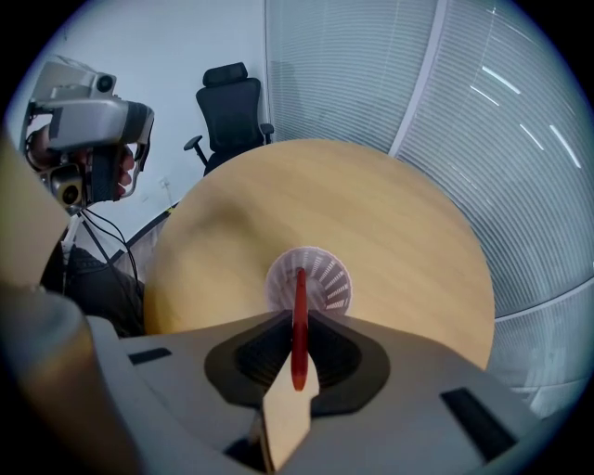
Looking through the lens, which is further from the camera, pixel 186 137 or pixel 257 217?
pixel 186 137

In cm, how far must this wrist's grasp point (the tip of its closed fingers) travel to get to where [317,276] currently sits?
6.4

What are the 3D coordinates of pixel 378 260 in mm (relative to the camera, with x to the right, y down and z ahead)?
(160, 38, 256)

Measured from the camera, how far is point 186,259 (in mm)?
245

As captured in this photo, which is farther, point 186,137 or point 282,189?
point 186,137

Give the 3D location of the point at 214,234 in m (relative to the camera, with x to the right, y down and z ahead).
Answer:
(-0.179, -0.014, 0.276)

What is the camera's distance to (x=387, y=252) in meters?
0.264

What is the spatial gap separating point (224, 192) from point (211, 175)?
0.114 meters

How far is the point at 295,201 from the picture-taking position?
32.6 cm

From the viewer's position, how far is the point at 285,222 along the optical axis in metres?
0.295

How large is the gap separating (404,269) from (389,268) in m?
0.038

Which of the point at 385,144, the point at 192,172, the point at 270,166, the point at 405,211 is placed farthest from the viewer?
the point at 192,172

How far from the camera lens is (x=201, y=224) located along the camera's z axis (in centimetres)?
28.8

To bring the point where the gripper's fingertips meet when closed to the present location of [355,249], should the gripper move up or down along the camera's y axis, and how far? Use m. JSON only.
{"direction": "up", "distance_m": 0.037}

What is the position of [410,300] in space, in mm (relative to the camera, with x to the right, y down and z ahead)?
(217, 114, 215)

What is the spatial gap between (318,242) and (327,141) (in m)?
0.500

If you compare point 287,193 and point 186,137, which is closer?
point 287,193

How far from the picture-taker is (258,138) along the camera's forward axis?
1056 mm

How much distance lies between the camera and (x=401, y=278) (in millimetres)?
236

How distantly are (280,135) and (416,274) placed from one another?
1.347 m

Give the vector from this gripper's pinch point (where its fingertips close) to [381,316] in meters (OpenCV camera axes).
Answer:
(0.152, 0.078, 0.097)

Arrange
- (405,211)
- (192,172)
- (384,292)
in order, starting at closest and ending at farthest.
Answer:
(384,292) → (405,211) → (192,172)

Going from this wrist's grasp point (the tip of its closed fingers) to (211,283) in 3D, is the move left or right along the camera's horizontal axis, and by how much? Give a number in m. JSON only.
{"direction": "left", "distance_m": 0.151}

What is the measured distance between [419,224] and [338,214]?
0.234 metres

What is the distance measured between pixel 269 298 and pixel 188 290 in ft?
0.633

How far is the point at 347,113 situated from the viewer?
1.814 feet

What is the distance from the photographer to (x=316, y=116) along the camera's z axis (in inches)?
27.44
